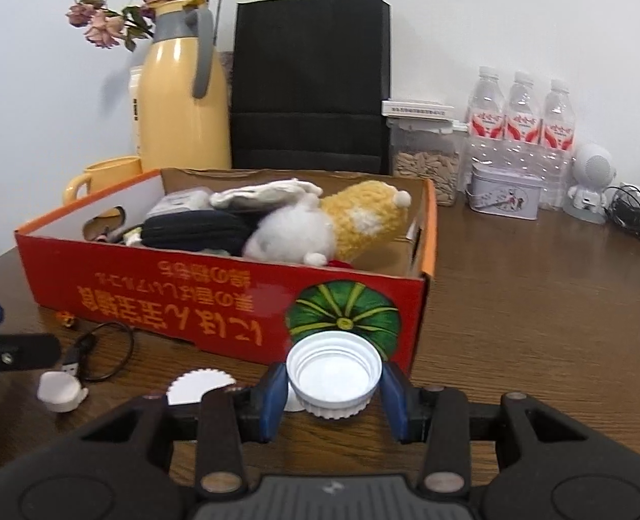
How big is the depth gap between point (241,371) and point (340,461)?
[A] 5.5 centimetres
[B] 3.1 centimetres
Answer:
[A]
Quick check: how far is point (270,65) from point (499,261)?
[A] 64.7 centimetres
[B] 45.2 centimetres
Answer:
[B]
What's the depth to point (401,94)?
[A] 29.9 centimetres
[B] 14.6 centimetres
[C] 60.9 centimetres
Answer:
[C]
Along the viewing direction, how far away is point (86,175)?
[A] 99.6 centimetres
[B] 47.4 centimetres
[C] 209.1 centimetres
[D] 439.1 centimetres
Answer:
[B]
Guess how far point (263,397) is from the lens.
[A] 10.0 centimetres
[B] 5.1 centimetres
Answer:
[A]
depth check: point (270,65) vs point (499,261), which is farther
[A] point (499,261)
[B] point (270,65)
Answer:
[B]
